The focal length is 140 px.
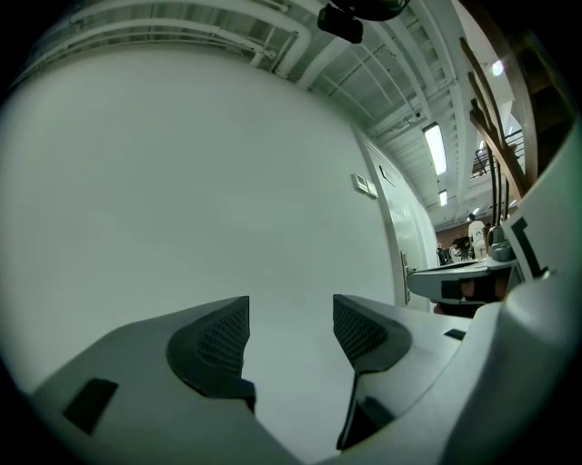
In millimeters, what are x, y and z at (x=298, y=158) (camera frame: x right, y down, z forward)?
(22, -239, 417)

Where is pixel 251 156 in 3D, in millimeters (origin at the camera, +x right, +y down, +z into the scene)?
(-104, -190, 316)

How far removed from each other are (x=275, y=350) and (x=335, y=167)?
2.075 ft

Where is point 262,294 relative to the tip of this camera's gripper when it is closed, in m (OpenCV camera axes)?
(-0.064, 0.068, 0.133)

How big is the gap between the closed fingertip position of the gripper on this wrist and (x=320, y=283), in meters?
0.238

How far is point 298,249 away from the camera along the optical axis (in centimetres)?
31.8

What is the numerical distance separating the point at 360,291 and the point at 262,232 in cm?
37.2

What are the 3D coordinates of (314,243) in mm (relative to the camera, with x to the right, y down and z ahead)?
(57, 33, 349)

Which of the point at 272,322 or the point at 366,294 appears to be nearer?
the point at 272,322

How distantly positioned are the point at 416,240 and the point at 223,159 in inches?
67.28

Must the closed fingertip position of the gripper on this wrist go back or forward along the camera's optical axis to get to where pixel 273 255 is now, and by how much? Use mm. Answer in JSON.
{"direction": "forward", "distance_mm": 169}

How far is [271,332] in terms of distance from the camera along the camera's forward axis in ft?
0.745

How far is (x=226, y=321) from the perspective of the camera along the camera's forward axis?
0.060 metres

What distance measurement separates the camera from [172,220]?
0.190 m

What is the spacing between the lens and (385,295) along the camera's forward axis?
49.5 centimetres

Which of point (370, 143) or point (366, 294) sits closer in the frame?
point (366, 294)

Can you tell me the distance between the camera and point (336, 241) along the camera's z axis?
403 mm

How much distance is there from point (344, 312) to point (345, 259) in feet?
1.166

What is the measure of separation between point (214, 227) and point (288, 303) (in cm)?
21.1

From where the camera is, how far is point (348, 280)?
15.22 inches

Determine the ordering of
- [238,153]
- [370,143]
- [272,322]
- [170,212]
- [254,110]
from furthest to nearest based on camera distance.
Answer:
[370,143] → [254,110] → [238,153] → [272,322] → [170,212]

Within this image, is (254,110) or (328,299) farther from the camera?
(254,110)

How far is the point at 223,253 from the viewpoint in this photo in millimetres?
226

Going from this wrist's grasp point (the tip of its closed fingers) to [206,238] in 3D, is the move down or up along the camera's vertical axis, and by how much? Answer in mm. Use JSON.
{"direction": "up", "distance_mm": 41}

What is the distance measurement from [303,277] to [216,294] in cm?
18.3

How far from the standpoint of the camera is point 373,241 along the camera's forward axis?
54.1cm

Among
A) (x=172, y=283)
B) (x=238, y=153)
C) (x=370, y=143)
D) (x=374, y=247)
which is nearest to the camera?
(x=172, y=283)
